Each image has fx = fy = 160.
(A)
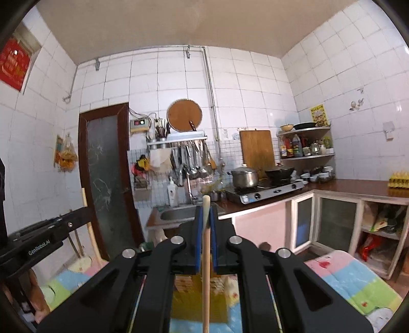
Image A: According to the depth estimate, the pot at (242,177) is 1.33 m from the camera.
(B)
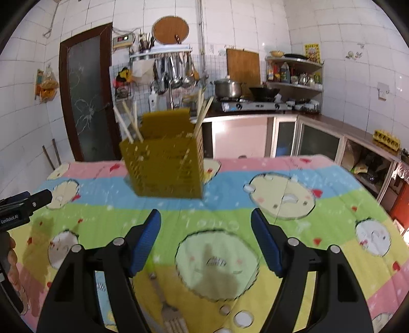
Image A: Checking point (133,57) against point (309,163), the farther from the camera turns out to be point (309,163).
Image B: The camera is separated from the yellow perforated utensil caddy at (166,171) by 0.29 m.
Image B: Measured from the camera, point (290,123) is 1.33 m away.
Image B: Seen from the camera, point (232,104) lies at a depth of 1.16 m.
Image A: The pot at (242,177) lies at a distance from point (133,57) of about 1.91 m.
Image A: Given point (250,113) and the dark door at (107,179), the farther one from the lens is point (250,113).
